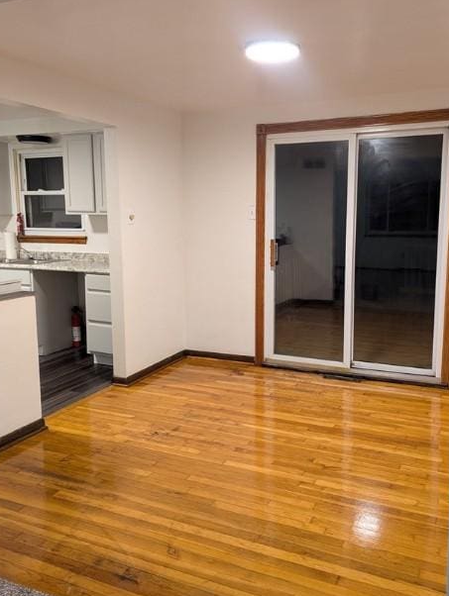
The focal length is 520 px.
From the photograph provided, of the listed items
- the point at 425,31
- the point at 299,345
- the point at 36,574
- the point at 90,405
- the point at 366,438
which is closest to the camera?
the point at 36,574

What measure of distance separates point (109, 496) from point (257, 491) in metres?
0.78

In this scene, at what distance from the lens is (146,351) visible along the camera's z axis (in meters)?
4.76

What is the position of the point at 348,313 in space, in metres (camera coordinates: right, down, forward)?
(1.11, 0.14, 4.68)

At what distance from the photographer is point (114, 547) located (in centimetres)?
236

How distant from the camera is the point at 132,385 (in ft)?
14.9

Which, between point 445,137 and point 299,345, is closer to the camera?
point 445,137

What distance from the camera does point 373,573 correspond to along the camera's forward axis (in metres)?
2.17

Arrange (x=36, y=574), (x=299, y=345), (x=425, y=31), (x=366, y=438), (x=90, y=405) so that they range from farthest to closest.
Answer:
1. (x=299, y=345)
2. (x=90, y=405)
3. (x=366, y=438)
4. (x=425, y=31)
5. (x=36, y=574)

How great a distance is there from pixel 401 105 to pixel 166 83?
6.28ft

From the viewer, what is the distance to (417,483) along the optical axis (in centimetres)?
286

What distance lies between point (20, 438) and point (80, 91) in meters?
2.43

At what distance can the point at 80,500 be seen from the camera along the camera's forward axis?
2.74 m

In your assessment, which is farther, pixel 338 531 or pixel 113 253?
pixel 113 253

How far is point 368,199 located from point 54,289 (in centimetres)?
329

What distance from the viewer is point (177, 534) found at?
2.45 m

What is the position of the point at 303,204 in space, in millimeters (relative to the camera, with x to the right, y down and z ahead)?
(730, -863, 4768)

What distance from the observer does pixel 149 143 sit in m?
4.57

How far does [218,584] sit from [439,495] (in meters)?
1.31

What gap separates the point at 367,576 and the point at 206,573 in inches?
25.8

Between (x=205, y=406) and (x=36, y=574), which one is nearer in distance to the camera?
(x=36, y=574)

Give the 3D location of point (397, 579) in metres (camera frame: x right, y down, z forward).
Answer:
(0.70, 1.14, 2.13)

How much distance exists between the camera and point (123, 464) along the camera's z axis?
3.12 m
